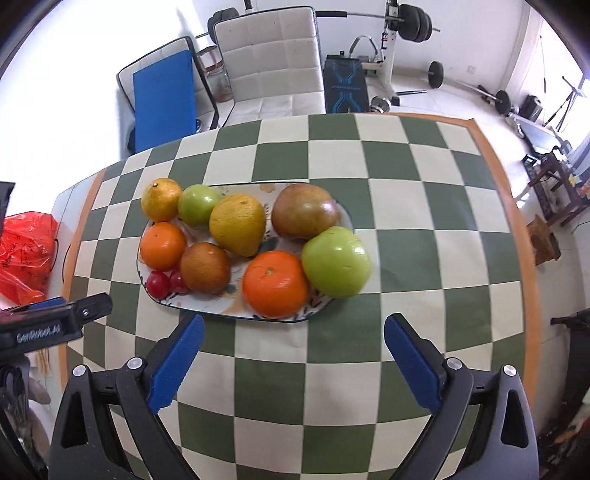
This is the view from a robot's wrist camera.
[request] Which has the larger depth value, the spot at pixel <113, 300> or the spot at pixel <224, 102>? Tell me briefly.
[reply] That would be the spot at pixel <224, 102>.
[request] Which has the larger depth value, the spot at pixel <142, 405> or the spot at pixel <358, 378>? Tell me briefly.
[reply] That would be the spot at pixel <358, 378>.
[request] Which has the larger depth value, the spot at pixel <203, 172> or the spot at pixel <230, 60>? Tell me briefly.
[reply] That would be the spot at pixel <230, 60>.
[request] What depth does the camera see the spot at pixel <137, 141> at (cm)? Tell me briefly.
[reply] 70.9 cm from the camera.
[request] From the spot at pixel <113, 300>, how far is the spot at pixel <142, 405> (cm)? Tell me briefly.
[reply] About 32.9 cm apart.
[request] What's the distance between the spot at pixel <203, 172> and the spot at pixel <358, 378> (cm)? Tell me briefly.
[reply] Looks like 35.0 cm.
